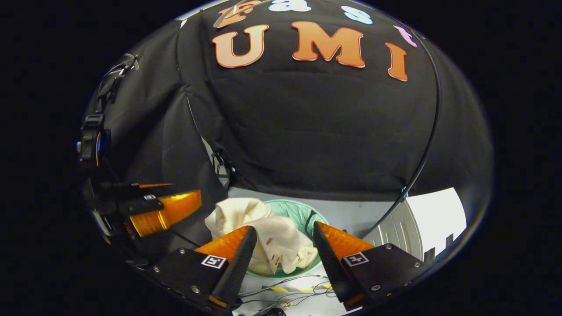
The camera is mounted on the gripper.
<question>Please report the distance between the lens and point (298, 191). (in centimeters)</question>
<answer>111.6 cm</answer>
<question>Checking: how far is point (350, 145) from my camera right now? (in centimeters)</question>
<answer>80.1 cm</answer>
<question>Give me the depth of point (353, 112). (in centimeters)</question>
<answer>66.7 cm</answer>
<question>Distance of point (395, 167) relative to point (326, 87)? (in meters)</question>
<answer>0.849 m</answer>
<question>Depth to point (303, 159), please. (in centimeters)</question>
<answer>93.0 cm</answer>
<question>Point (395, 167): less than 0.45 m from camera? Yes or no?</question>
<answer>No</answer>
